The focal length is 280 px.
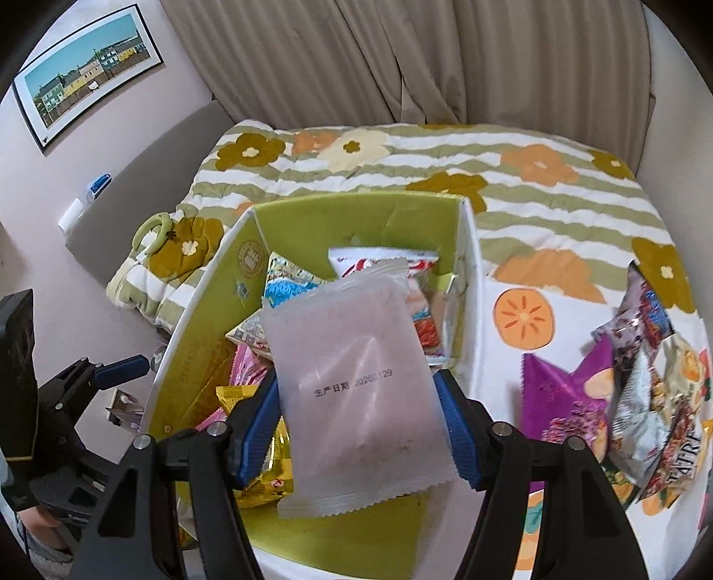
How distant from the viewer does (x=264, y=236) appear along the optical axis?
32.9 cm

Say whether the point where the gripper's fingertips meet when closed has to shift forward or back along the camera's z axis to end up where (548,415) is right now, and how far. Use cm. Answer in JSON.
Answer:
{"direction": "forward", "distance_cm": 3.6}

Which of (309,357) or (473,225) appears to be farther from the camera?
(473,225)

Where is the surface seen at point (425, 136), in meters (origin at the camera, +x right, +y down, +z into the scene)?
(0.263, -0.648, 0.897)

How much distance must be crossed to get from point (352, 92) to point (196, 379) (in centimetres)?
136.1

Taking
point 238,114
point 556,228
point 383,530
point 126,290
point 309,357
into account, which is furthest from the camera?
point 238,114

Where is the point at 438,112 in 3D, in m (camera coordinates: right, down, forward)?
(0.355, -0.840, 0.951)

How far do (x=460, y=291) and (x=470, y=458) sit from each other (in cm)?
19.3

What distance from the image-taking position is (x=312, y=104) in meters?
1.13

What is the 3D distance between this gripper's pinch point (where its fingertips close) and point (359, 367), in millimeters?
29

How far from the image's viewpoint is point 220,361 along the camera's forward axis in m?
0.28

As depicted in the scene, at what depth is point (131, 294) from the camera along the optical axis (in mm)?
666

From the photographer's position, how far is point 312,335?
11.3 centimetres

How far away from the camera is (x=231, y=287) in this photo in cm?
28.8

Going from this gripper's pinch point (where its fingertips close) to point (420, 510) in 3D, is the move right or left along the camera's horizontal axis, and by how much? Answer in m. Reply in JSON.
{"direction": "right", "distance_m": 0.049}

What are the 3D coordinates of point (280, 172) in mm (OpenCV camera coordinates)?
(-301, -512, 950)

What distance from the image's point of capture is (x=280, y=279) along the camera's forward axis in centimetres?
29.6

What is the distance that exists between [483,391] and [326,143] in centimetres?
109.6

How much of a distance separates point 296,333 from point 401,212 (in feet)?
0.67

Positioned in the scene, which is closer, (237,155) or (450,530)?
(450,530)

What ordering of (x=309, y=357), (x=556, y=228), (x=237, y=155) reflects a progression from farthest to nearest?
(x=237, y=155) > (x=556, y=228) > (x=309, y=357)

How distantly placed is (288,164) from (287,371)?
107.7 centimetres

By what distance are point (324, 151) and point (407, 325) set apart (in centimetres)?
105.9

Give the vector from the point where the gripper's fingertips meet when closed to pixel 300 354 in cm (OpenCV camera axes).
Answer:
(-2.4, -1.6, -2.0)

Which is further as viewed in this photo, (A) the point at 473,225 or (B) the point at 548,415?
(A) the point at 473,225

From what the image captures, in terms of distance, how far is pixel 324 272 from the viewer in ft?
1.18

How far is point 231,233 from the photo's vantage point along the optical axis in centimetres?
28.5
